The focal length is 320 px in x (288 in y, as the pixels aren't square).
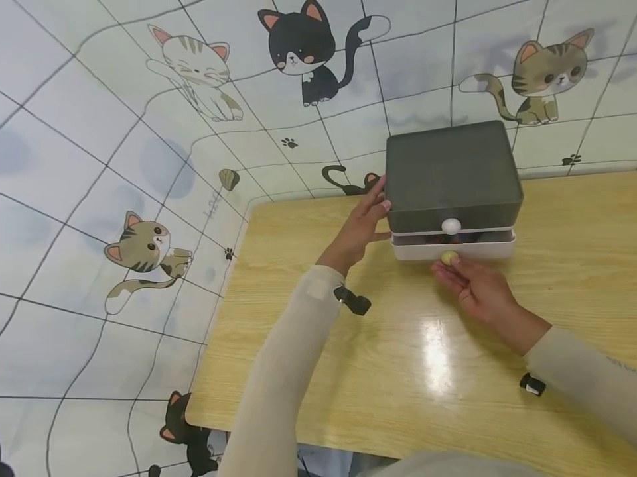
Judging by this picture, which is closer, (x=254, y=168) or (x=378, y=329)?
(x=378, y=329)

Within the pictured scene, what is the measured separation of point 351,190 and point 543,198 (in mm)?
430

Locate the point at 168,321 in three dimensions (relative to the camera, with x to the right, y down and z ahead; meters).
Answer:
(-0.282, 0.174, 0.612)

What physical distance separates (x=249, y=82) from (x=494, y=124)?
1.386ft

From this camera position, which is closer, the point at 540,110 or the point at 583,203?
the point at 540,110

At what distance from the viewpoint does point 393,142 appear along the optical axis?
577mm

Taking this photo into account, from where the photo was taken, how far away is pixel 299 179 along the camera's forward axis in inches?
31.15

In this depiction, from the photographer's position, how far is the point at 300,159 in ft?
2.322

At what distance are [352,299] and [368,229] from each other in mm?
123

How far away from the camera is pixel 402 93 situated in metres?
0.551

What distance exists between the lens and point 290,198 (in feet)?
2.851

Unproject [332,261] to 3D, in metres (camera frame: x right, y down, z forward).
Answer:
(0.023, 0.040, 0.491)

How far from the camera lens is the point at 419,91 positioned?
0.545 metres

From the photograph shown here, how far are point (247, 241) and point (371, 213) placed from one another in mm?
433

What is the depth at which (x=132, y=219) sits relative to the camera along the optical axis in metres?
0.546

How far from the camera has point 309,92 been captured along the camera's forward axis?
55.5 centimetres

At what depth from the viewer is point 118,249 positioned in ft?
1.719

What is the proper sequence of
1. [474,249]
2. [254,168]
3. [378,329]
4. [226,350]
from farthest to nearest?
[254,168] → [226,350] → [378,329] → [474,249]

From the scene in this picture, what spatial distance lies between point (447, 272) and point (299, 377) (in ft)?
0.995

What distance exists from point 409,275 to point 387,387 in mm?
236

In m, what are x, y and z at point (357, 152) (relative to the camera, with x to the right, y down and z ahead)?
(0.085, -0.205, 0.669)

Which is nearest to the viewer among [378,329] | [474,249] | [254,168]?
[474,249]

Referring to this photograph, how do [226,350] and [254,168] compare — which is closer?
[226,350]
